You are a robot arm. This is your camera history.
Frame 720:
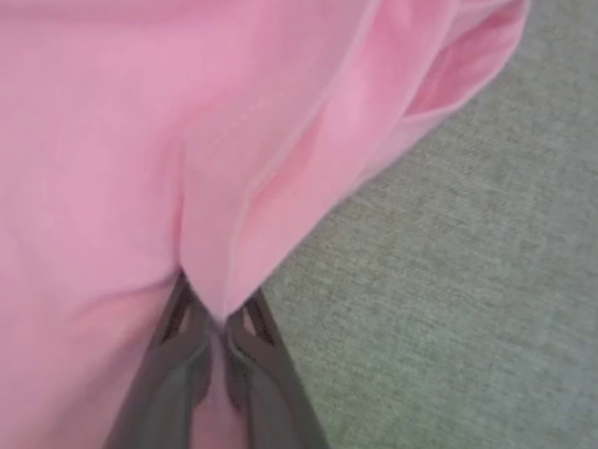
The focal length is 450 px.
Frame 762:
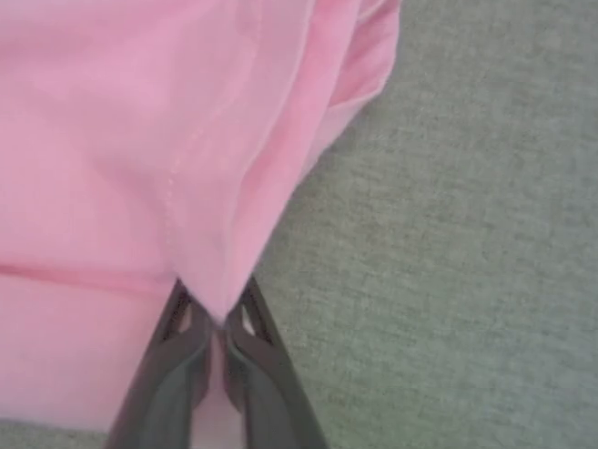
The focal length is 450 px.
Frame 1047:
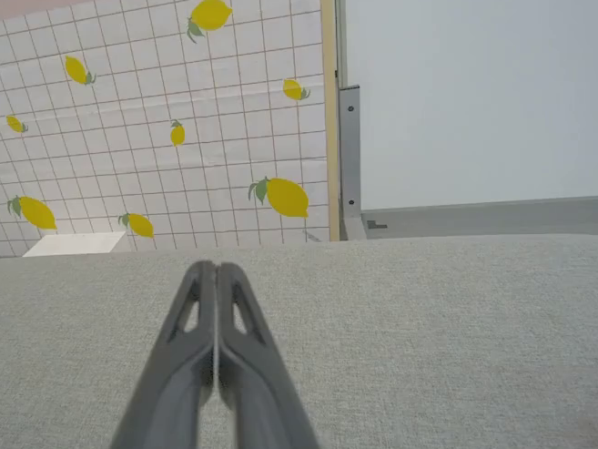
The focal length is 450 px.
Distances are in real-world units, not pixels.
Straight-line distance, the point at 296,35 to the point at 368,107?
Straight line: 26.1 centimetres.
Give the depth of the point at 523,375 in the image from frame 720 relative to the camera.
Roughly 11.3 centimetres.
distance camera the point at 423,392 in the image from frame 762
I'd say 11.7 centimetres.
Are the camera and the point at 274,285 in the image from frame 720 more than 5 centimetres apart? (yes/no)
yes
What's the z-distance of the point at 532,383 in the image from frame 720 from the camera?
Approximately 11.3 centimetres.
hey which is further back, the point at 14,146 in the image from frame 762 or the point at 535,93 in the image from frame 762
I think the point at 535,93 in the image from frame 762.
